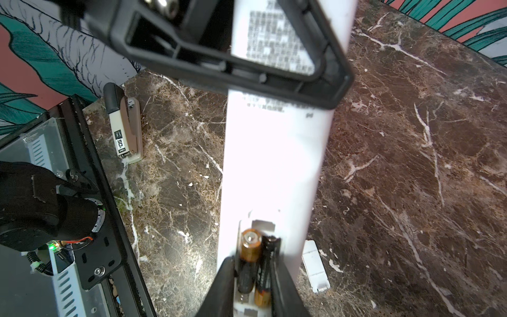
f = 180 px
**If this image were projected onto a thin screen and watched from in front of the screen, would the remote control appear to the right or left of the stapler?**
Right.

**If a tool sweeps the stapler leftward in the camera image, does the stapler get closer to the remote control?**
No.

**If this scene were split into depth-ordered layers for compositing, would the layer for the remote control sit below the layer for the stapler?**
No.

